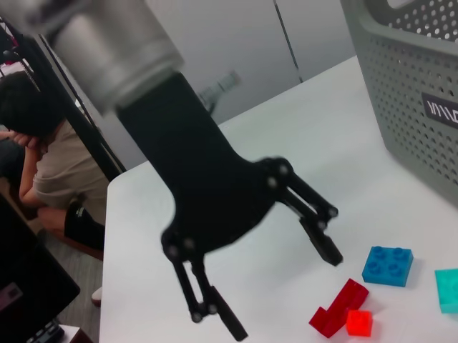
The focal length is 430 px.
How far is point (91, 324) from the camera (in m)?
1.61
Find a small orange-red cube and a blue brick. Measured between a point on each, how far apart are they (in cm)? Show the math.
Small orange-red cube: pixel (358, 323), depth ≈ 31.3 cm
Blue brick: pixel (387, 266), depth ≈ 33.9 cm
Difference across the image ≈ 4.6 cm
Depth difference = 33.9 - 31.3 = 2.6 cm
Total distance = sqrt(difference across the image^2 + depth difference^2) = sqrt(4.6^2 + 2.6^2) = 5.3 cm
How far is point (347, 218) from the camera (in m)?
0.42
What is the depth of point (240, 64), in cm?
80.8
